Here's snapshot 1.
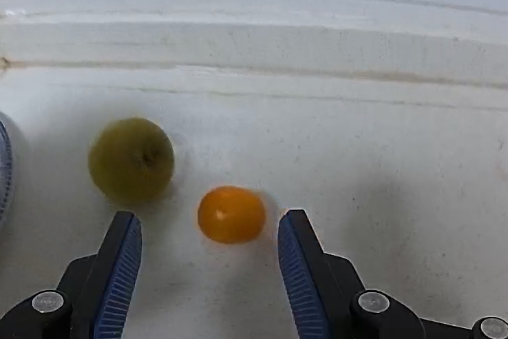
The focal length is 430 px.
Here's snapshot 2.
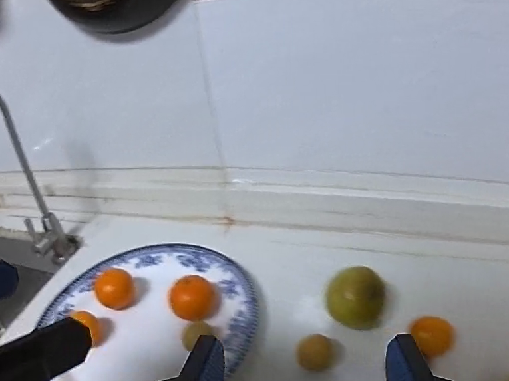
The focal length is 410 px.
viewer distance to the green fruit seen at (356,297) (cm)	30.0
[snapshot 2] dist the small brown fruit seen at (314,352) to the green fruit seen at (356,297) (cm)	5.2
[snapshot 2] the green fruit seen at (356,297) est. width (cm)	4.7
